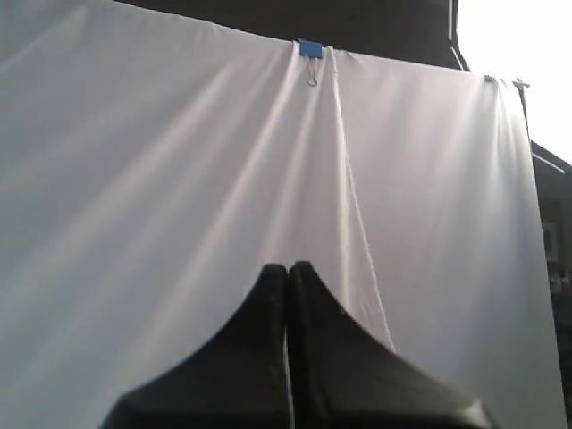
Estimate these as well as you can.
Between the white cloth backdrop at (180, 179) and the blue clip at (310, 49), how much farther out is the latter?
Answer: about 14.2 centimeters
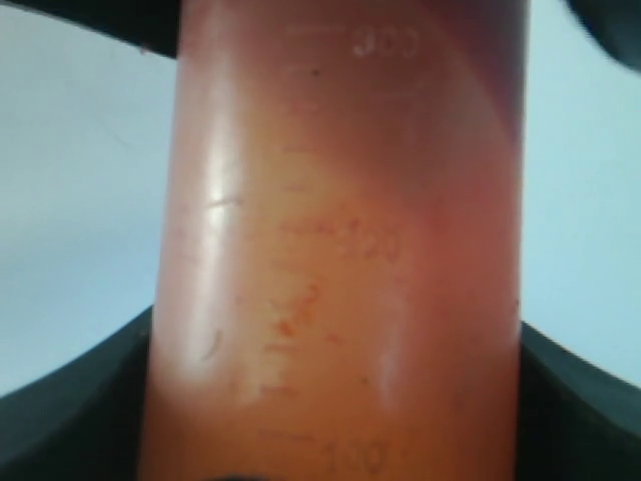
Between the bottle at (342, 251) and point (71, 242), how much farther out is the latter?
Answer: about 32.8 centimeters
